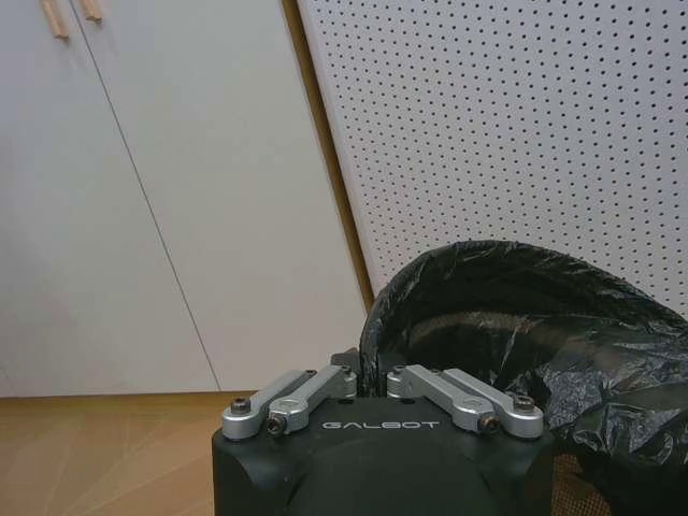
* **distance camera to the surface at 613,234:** 60.7 cm.
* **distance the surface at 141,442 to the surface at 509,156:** 101.4 cm.
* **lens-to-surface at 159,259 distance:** 91.3 cm.
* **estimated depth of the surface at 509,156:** 62.0 cm.
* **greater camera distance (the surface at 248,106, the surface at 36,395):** The surface at 36,395.
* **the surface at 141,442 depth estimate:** 101.2 cm.
